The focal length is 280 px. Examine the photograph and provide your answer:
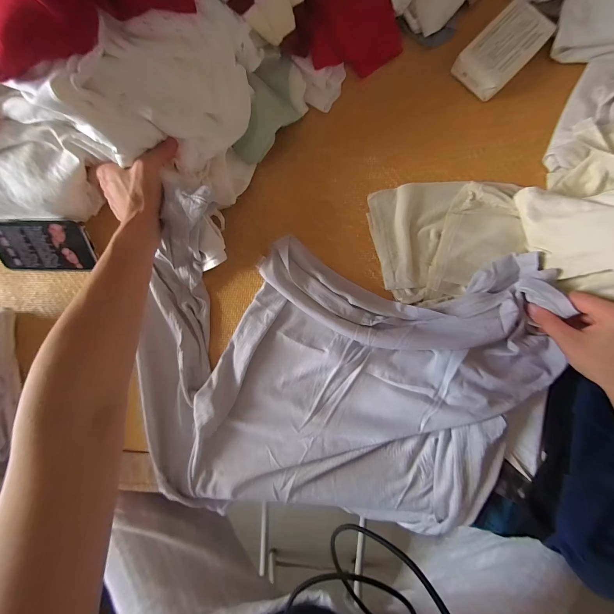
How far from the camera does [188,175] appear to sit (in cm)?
34.8

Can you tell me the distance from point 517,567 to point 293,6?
74.2cm

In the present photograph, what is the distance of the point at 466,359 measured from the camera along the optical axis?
1.124 feet

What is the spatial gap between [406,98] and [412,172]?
10.3 cm

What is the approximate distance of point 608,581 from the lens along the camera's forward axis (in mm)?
302

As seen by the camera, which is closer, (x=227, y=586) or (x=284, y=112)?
(x=284, y=112)

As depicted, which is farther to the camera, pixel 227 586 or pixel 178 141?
pixel 227 586

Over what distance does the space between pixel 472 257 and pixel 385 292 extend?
0.118m

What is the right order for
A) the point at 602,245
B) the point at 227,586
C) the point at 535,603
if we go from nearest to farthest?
the point at 602,245
the point at 535,603
the point at 227,586

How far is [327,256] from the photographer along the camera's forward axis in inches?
15.79

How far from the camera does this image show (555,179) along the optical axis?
362 millimetres

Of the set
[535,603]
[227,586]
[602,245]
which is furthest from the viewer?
[227,586]

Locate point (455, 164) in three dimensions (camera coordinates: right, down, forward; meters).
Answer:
(0.205, -0.197, 0.388)

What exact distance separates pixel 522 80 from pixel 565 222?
20.8cm

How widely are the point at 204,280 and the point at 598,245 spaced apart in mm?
461

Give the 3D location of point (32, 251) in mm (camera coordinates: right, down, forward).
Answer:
(-392, -80, 400)

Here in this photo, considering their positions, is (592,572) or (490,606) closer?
(592,572)

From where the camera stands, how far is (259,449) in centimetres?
39.3

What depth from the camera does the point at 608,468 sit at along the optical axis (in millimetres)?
311

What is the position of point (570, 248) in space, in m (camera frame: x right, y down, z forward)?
(0.293, -0.065, 0.311)

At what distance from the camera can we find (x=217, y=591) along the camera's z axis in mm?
405

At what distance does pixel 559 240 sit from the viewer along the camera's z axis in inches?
12.58

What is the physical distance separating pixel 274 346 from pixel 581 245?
0.375m
